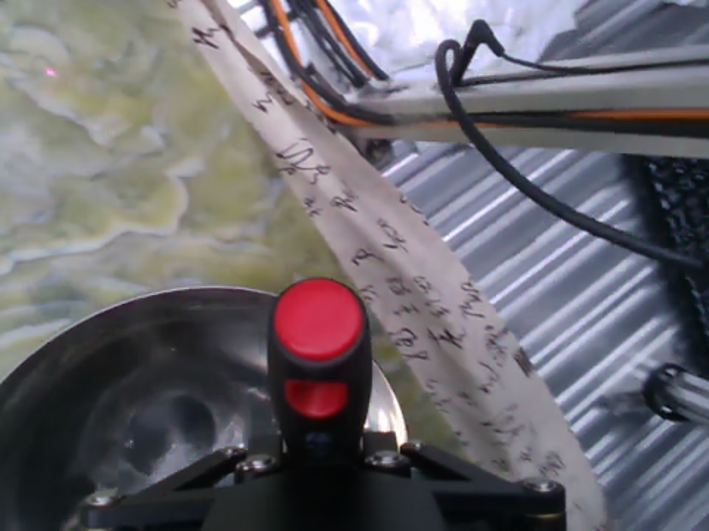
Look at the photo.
which farther the bowl near (x=34, y=413) vs pixel (x=191, y=183):
pixel (x=191, y=183)
pixel (x=39, y=140) observed depth:
43.9 cm
pixel (x=49, y=457) z-depth:
40.5 cm
closer: pixel (x=380, y=55) or pixel (x=671, y=446):
pixel (x=380, y=55)
sensor-to-pixel (x=79, y=258) distance:
46.2 cm
